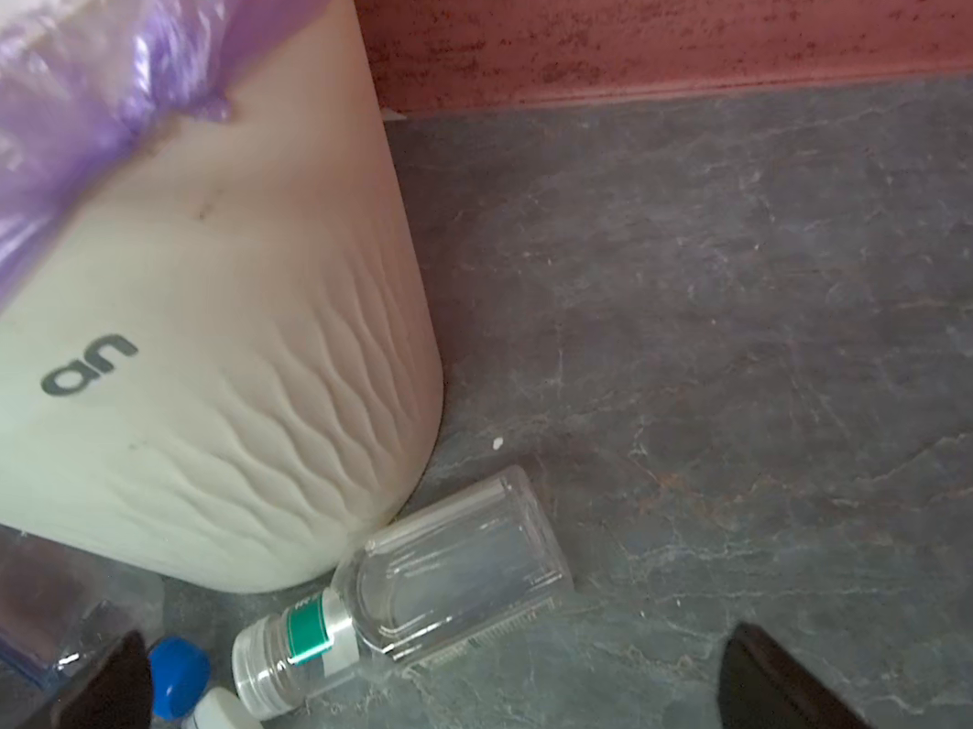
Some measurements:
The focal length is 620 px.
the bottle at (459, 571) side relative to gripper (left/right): Right
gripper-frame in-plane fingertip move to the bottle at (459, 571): 1.9cm right, 16.1cm down
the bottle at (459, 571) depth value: 31.1cm
